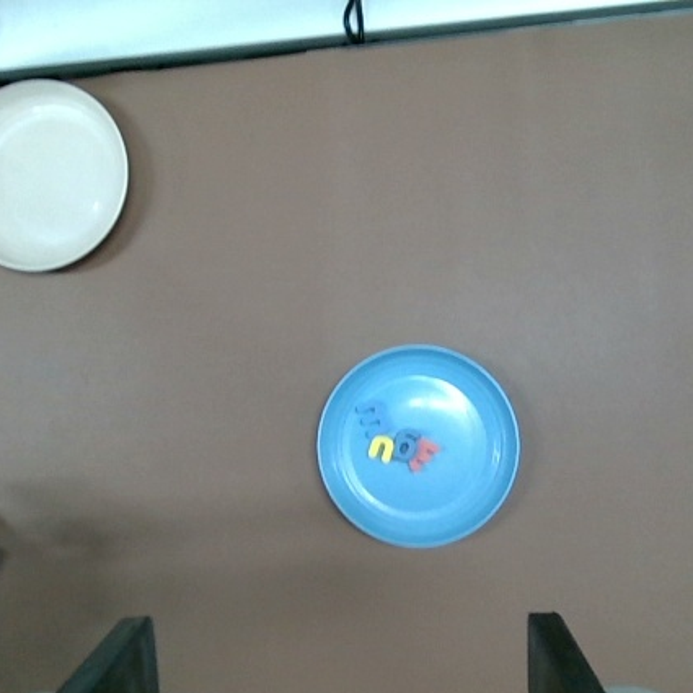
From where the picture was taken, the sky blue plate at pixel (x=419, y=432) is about 63.8 cm away.
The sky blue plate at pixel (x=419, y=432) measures 19.7 cm across.
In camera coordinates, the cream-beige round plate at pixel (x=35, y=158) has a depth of 67.2 cm.
